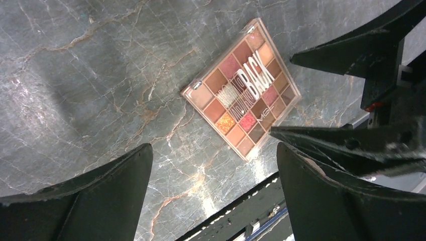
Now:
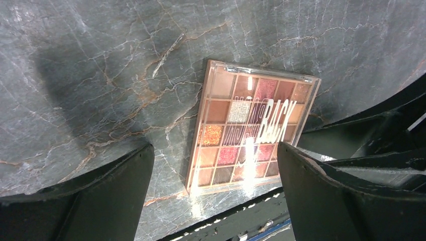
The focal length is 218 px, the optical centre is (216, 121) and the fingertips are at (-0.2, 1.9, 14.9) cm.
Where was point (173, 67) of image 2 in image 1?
[162, 89]
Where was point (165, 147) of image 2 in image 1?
[169, 153]
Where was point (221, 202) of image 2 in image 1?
[227, 193]
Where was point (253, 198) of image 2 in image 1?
[254, 185]
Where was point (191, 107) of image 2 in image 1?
[182, 117]
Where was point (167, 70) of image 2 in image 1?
[158, 92]
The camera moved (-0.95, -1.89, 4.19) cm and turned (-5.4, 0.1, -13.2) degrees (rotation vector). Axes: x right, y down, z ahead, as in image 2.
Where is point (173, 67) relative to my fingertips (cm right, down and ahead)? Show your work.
Same point in image 1: (162, 89)
Lens distortion: small
Corrected for the turn = (162, 89) rotated by (5.4, -0.1, 13.2) degrees = (172, 56)
Parallax in y = 56 − 67 = -11 px
Pixels from centre = 56 − 121 = -65 px
Depth = (focal length × move down − pixels from centre × move ahead) ÷ parallax = (218 × (-1.89) − (-65) × 4.19) ÷ (-11) = (-412.02 − (-272.35)) ÷ (-11) = -139.67 ÷ (-11) = 12.7 cm
Right of the camera = (x − centre x) × depth ÷ focal length = (173 − 216) × 12.7 ÷ 218 = -2.5 cm
Down from the camera = (y − centre y) × depth ÷ focal length = (67 − 121) × 12.7 ÷ 218 = -3.1 cm
Offset = (right, down, depth) − fingertips = (-2.5, -3.1, 12.7) − (-0.2, 1.9, 14.9) = (-2.3, -5.0, -2.2) cm
Between the fingers? no
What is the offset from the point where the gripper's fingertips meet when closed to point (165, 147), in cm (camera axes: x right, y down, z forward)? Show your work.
Same point in image 1: (169, 153)
Lens distortion: small
Corrected for the turn = (169, 153) rotated by (5.4, -0.1, 13.2) degrees = (165, 121)
Parallax in y = 121 − 147 = -26 px
Pixels from centre = 121 − 121 = 0 px
Depth = (focal length × move down − pixels from centre × move ahead) ÷ parallax = (218 × (-1.89) − 0 × 4.19) ÷ (-26) = (-412.02 − 0) ÷ (-26) = -412.02 ÷ (-26) = 15.8 cm
Right of the camera = (x − centre x) × depth ÷ focal length = (165 − 216) × 15.8 ÷ 218 = -3.7 cm
Down from the camera = (y − centre y) × depth ÷ focal length = (147 − 121) × 15.8 ÷ 218 = 1.9 cm
Offset = (right, down, depth) − fingertips = (-3.7, 1.9, 15.8) − (-0.2, 1.9, 14.9) = (-3.5, 0.0, 0.9) cm
Between the fingers? maybe
